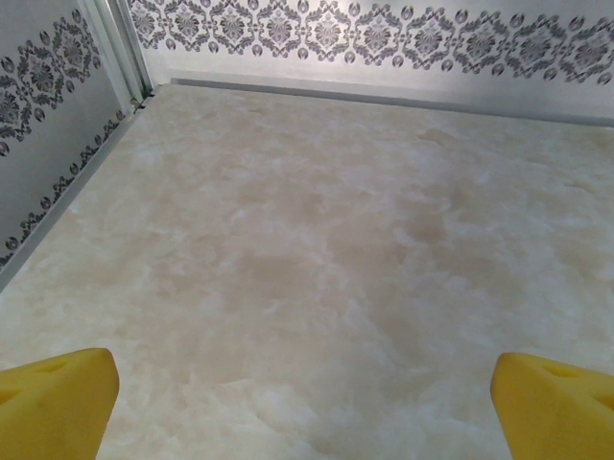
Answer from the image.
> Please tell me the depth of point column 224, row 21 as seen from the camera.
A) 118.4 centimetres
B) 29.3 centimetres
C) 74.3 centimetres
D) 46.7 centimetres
D
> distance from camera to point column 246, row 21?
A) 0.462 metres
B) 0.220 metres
A
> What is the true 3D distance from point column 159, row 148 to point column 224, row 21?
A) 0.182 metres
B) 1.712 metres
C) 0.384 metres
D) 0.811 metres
A
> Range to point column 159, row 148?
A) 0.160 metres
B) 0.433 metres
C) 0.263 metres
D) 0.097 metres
B
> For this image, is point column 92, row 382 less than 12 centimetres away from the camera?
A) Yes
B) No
A
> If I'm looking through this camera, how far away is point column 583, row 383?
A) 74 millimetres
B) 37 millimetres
A
